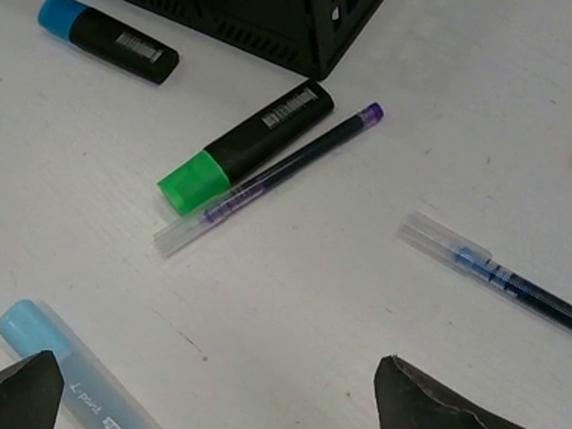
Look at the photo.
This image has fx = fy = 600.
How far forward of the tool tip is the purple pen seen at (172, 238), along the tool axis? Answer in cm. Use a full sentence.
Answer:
Depth-wise, along the approach, the purple pen seen at (172, 238) lies in front of the fingers by 15.2 cm.
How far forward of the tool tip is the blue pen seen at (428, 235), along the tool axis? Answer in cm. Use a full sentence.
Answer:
Depth-wise, along the approach, the blue pen seen at (428, 235) lies in front of the fingers by 13.2 cm.
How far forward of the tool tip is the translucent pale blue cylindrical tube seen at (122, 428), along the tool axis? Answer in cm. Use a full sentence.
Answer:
Depth-wise, along the approach, the translucent pale blue cylindrical tube seen at (122, 428) lies in front of the fingers by 5.7 cm.
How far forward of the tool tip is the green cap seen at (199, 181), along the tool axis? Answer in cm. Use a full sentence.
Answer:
Depth-wise, along the approach, the green cap seen at (199, 181) lies in front of the fingers by 17.0 cm.
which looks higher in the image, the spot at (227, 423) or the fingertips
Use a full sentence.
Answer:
The fingertips are higher in the image.
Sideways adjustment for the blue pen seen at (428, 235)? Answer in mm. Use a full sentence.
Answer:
The TCP must translate sideways to align with the blue pen seen at (428, 235), by 98 mm right.
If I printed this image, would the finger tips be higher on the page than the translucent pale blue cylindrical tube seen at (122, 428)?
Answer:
Yes.
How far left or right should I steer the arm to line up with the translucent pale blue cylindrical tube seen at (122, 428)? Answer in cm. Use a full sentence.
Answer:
The side offset from the fingertips to the translucent pale blue cylindrical tube seen at (122, 428) works out to 5.4 cm left.
